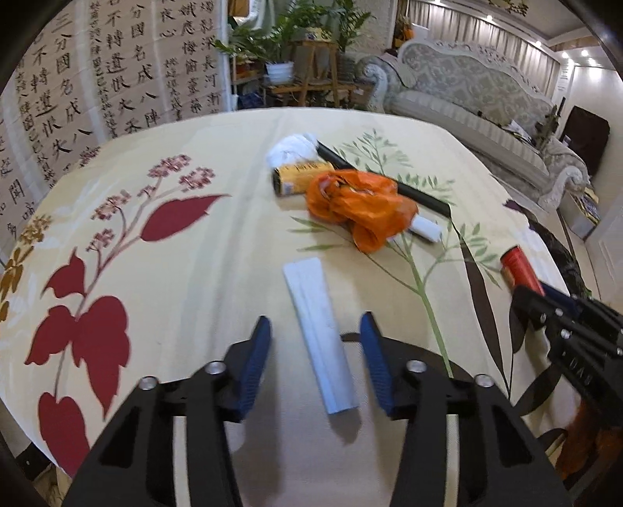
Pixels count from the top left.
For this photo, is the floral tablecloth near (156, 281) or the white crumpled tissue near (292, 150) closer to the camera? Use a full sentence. Of the two, the floral tablecloth near (156, 281) and the white crumpled tissue near (292, 150), the one nearest the camera is the floral tablecloth.
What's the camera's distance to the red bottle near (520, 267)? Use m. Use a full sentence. The camera is separated from the red bottle near (520, 267) by 0.135 m.
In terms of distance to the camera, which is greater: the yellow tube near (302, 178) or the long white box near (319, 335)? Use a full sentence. Given the yellow tube near (302, 178) and the long white box near (319, 335), the farther one from the lens is the yellow tube.
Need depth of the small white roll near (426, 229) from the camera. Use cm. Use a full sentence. The camera is separated from the small white roll near (426, 229) by 16.6 cm.
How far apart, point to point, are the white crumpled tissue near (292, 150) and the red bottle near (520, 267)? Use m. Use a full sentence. The distance from the white crumpled tissue near (292, 150) to the red bottle near (520, 267) is 0.216 m.
